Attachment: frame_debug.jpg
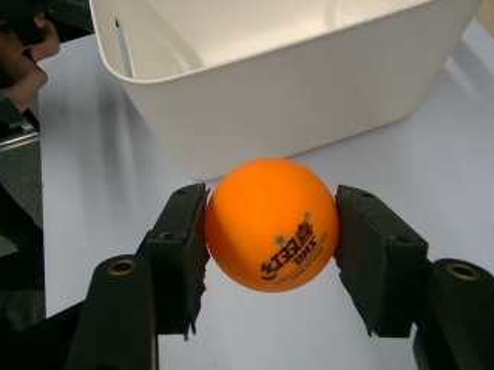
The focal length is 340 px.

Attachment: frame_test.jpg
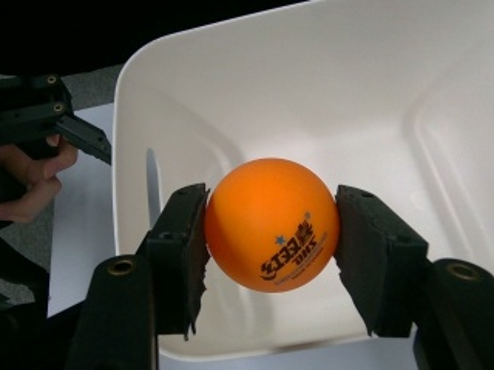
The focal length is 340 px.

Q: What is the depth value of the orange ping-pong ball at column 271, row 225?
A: 3.4 inches
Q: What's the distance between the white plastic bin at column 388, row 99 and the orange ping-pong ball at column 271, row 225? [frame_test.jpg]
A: 10.5 inches
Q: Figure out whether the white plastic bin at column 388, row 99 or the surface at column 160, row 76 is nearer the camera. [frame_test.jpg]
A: the surface at column 160, row 76
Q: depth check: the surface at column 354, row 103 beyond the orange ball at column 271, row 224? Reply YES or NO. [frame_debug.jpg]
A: YES
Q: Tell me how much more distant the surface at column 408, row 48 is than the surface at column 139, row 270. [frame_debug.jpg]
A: 6.5 inches
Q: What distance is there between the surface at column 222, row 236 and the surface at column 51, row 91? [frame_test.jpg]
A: 7.1 inches
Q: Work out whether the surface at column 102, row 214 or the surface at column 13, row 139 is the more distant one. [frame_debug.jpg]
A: the surface at column 13, row 139
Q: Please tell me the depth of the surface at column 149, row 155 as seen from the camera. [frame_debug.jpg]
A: 13.7 inches
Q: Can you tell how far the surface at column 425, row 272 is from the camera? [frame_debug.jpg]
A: 2.8 inches
